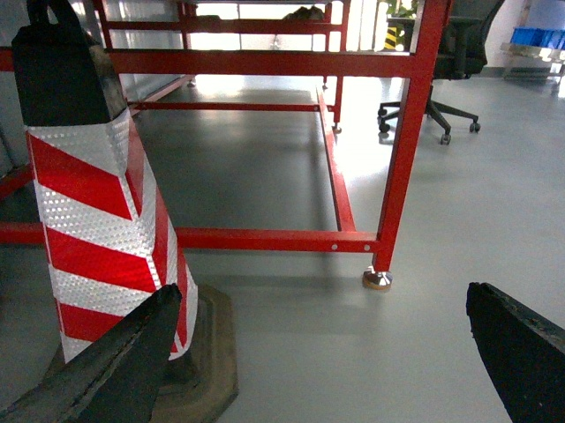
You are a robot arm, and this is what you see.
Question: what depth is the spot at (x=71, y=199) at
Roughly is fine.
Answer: 18 in.

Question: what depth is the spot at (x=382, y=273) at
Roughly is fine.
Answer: 36 in.

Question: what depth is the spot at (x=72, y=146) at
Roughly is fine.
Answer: 17 in.

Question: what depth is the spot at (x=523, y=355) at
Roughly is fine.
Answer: 3 in.

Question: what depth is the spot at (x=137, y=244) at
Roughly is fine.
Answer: 20 in.

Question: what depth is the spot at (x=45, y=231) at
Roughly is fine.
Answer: 19 in.

